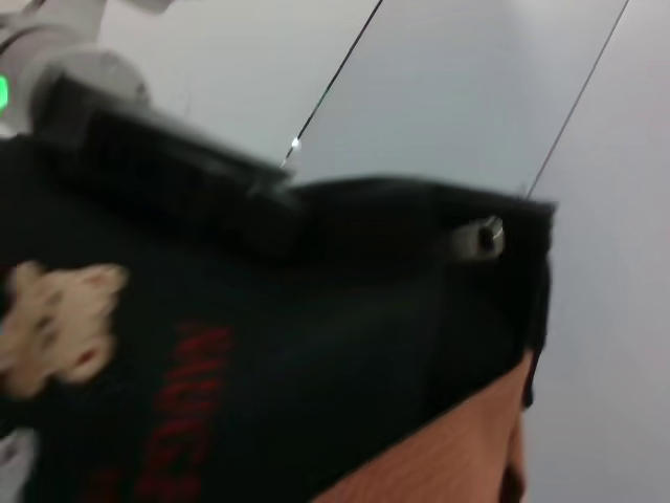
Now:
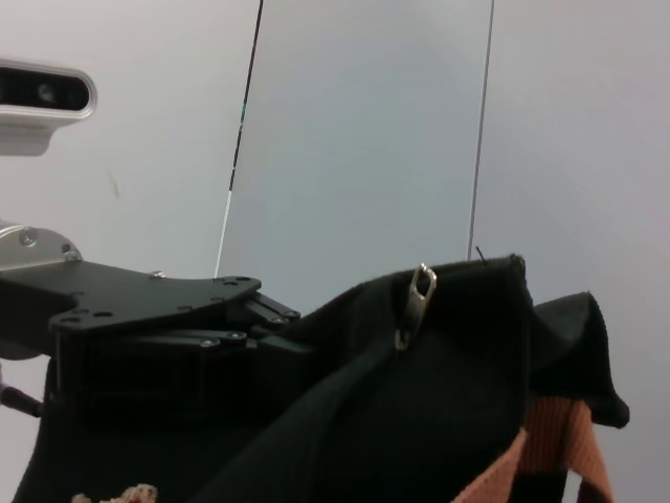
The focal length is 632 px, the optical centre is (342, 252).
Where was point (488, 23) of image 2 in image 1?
[588, 81]
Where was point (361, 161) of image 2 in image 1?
[422, 166]
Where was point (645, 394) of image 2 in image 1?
[599, 469]
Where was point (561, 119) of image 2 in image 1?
[621, 193]
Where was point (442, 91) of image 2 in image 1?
[521, 129]
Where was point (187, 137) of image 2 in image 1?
[273, 88]
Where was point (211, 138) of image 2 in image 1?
[294, 97]
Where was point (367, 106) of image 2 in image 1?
[447, 118]
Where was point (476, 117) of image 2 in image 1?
[543, 164]
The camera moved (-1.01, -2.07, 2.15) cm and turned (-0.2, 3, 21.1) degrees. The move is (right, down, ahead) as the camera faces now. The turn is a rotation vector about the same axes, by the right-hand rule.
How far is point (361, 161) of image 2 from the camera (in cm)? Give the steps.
Same point in image 1: (422, 166)
Lens distortion: small
Without the rotation = (422, 166) rotated by (0.2, -3, -21.1) degrees = (353, 147)
Disparity in y = 147 - 161 = -14 px
Pixels from centre = 147 - 252 = -105 px
Depth = (focal length * move down - pixels from centre * move ahead) / disparity = (632 * (-2.07) - (-105) * 2.15) / (-14) = (-1308.24 - (-225.75)) / (-14) = -1082.49 / (-14) = 77.3 cm
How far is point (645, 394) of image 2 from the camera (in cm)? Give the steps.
Same point in image 1: (599, 469)
Lens distortion: small
Without the rotation = (599, 469) rotated by (0.2, -3, -21.1) degrees = (620, 363)
Disparity in y = 363 - 394 = -31 px
Pixels from centre = 363 - 252 = 111 px
Depth = (focal length * move down - pixels from centre * move ahead) / disparity = (632 * (-2.07) - 111 * 2.15) / (-31) = (-1308.24 - 238.65) / (-31) = -1546.89 / (-31) = 49.9 cm
